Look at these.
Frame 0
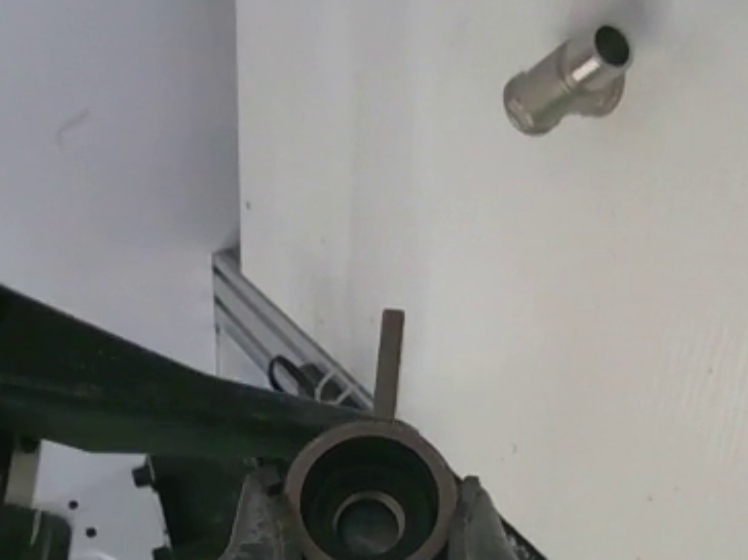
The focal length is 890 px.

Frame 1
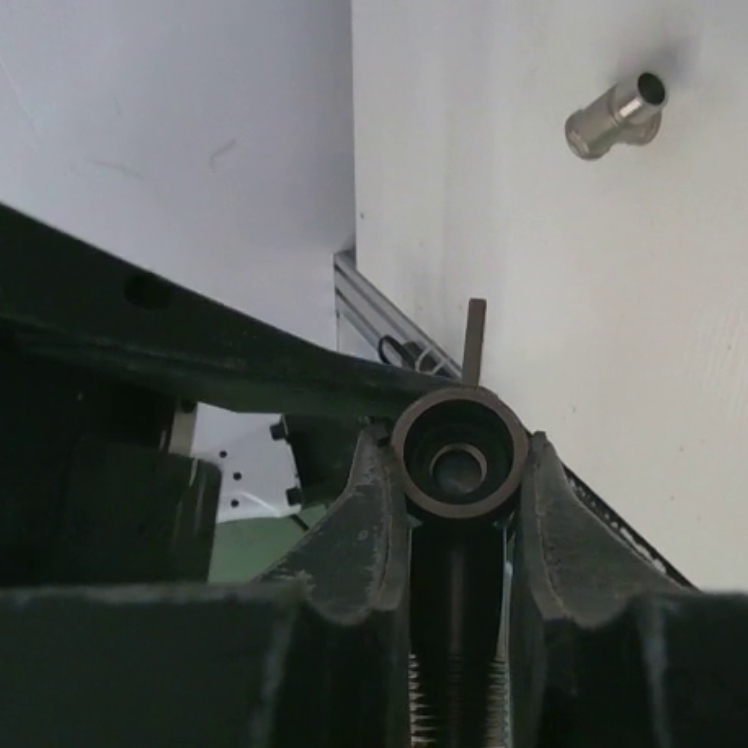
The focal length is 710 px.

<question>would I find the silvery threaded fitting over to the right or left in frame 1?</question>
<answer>right</answer>
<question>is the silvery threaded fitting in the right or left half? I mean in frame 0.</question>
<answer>right</answer>
